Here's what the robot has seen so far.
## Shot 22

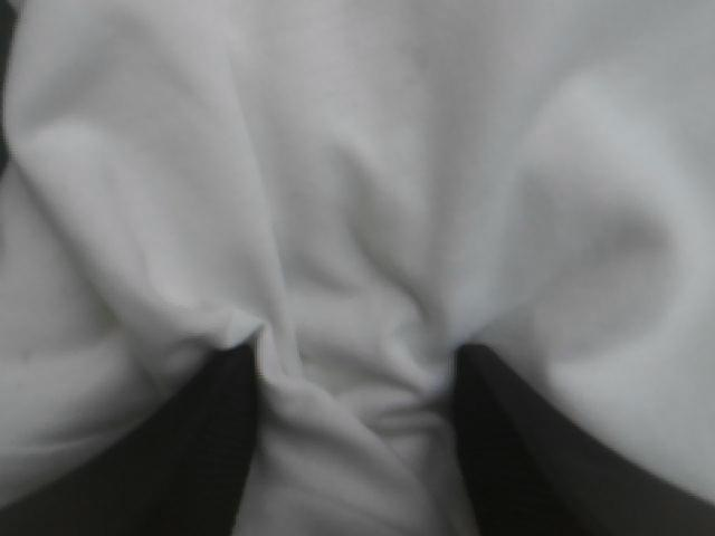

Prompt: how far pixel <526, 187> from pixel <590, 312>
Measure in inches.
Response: 1.2

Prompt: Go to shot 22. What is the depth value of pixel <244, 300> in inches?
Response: 4.4

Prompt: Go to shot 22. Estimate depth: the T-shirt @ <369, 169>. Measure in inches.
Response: 4.5

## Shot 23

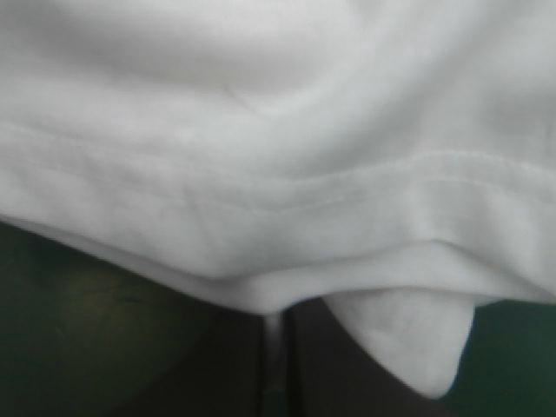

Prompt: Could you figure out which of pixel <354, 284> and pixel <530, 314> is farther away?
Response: pixel <530, 314>

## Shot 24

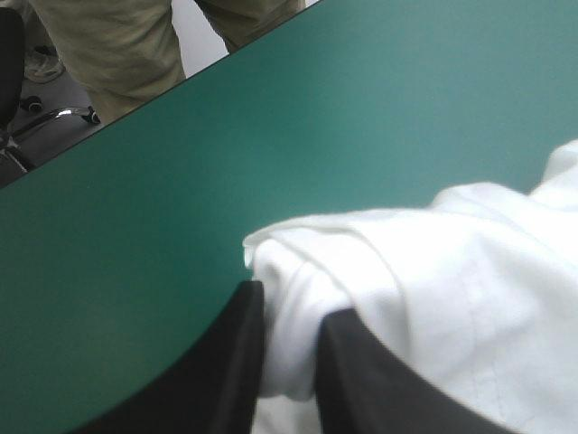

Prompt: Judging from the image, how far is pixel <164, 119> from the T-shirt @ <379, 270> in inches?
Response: 11.3

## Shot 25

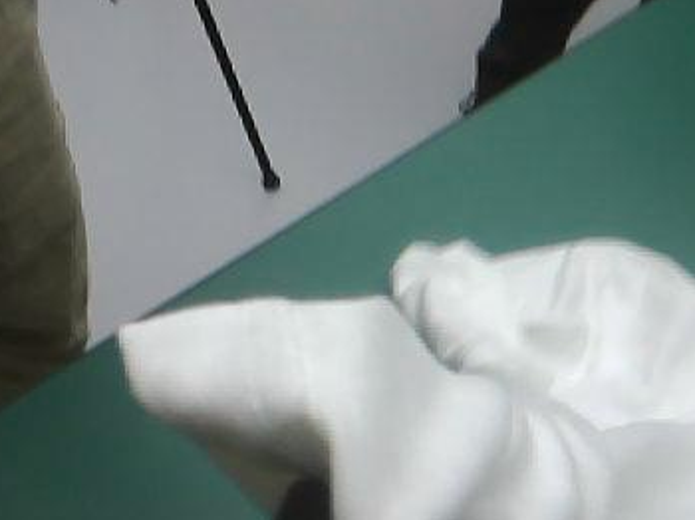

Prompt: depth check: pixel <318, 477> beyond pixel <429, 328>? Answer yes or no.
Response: no

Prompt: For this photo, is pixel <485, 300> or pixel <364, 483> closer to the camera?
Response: pixel <364, 483>

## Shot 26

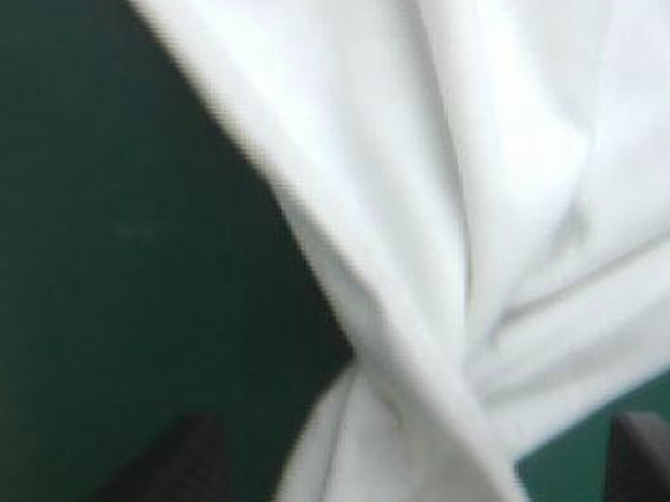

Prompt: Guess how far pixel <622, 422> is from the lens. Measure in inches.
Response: 4.4

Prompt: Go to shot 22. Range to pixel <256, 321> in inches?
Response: 4.4

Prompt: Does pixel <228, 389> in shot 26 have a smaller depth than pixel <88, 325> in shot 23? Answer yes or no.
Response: no

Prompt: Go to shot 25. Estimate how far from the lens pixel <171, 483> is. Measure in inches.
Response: 21.5

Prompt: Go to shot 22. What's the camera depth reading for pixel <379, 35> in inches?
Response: 4.6

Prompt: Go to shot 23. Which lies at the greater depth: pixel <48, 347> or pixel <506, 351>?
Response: pixel <506, 351>

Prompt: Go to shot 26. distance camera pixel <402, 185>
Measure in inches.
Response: 6.6

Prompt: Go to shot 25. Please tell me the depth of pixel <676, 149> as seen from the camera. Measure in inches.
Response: 27.4

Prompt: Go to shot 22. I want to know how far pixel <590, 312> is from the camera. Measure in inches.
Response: 4.9

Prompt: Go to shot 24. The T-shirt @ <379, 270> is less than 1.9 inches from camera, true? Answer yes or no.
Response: no

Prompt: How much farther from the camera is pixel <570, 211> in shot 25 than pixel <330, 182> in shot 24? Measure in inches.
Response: 14.7

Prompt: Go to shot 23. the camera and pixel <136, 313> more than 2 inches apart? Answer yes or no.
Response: yes

